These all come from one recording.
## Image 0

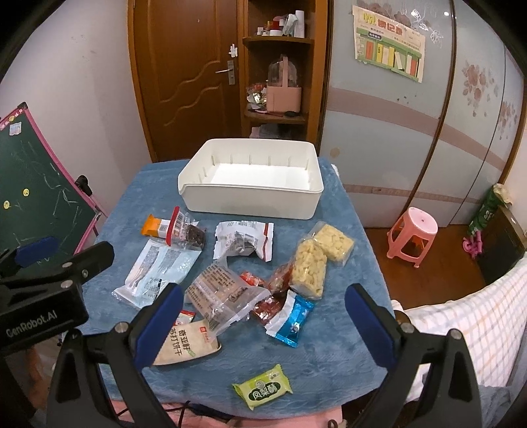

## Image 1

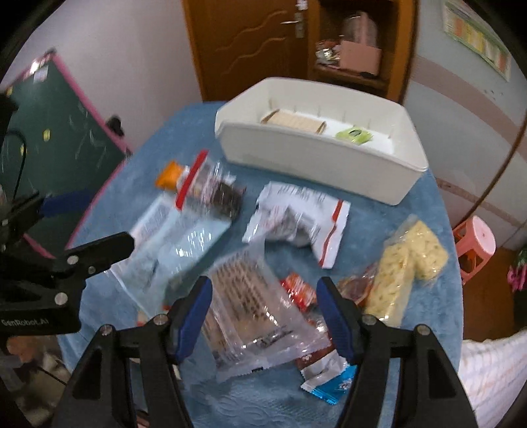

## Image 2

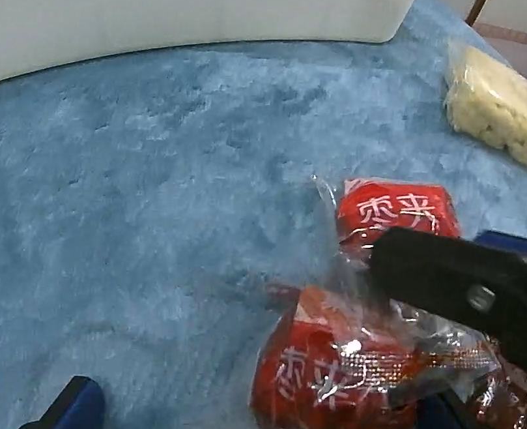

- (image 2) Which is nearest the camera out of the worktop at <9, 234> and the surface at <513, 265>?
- Closer: the surface at <513, 265>
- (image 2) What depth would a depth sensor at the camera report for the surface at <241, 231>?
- Around 14.0 centimeters.
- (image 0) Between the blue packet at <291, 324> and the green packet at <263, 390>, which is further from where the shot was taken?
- That's the blue packet.
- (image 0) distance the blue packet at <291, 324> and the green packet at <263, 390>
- Roughly 10.5 centimeters.
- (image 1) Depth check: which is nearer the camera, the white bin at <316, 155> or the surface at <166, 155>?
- The white bin at <316, 155> is nearer.
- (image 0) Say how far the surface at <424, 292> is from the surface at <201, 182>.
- Roughly 140.6 centimeters in a straight line.
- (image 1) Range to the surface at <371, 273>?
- About 16.6 centimeters from the camera.
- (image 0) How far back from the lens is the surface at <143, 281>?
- Approximately 29.0 centimeters.
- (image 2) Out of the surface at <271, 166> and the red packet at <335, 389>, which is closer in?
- The closer one is the red packet at <335, 389>.
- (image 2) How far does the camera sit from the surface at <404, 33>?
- Close to 24.6 centimeters.
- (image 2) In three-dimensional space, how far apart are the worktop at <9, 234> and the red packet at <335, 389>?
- Straight line: 12.3 centimeters.
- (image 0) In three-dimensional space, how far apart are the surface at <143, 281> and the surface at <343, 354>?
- I get 34.6 centimeters.
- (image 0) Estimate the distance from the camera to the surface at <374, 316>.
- It's 7.5 centimeters away.
